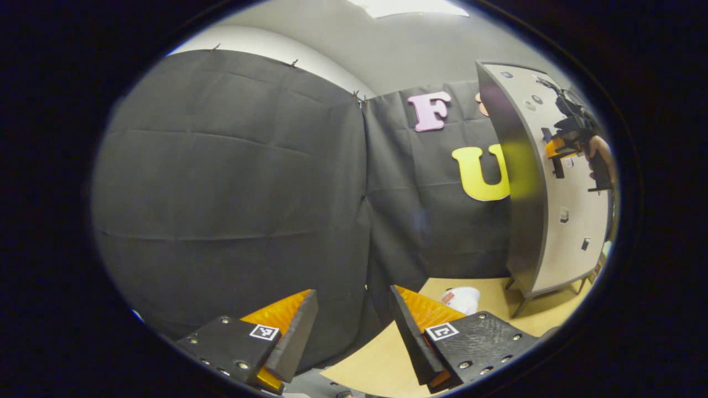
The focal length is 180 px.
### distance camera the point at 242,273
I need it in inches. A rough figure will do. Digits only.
19

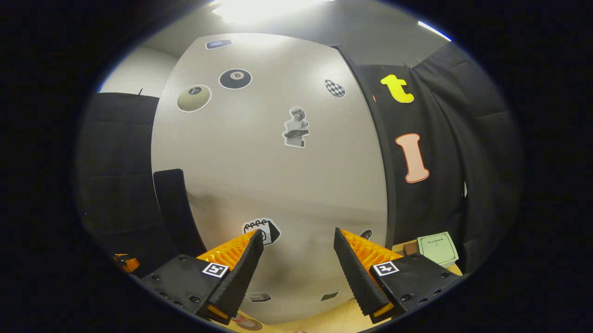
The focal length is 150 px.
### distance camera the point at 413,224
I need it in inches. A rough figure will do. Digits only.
23

